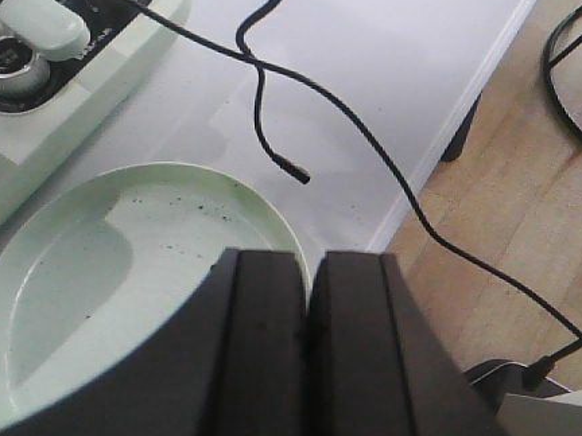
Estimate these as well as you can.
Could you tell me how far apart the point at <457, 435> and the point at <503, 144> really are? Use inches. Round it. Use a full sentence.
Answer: The point at <457, 435> and the point at <503, 144> are 53 inches apart.
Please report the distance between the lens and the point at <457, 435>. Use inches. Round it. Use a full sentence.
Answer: Along the camera's viewing axis, the point at <457, 435> is 3 inches out.
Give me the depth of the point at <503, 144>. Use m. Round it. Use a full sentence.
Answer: In camera coordinates, the point at <503, 144> has a depth of 1.35 meters.
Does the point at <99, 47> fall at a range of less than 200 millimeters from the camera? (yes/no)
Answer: no
